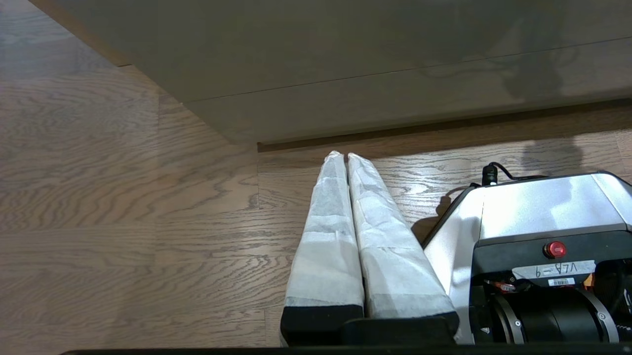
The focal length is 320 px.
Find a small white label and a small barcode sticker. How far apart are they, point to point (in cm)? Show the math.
Small white label: at (573, 267), depth: about 55.1 cm
Small barcode sticker: at (556, 281), depth: about 55.2 cm
Difference in the image plane: about 3.9 cm
Depth difference = 55.2 - 55.1 = 0.1 cm
Straight-line distance = sqrt(difference in the image plane^2 + depth difference^2) = sqrt(3.9^2 + 0.1^2) = 3.9 cm
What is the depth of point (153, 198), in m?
0.939
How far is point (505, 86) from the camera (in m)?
0.628
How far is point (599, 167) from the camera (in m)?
0.816
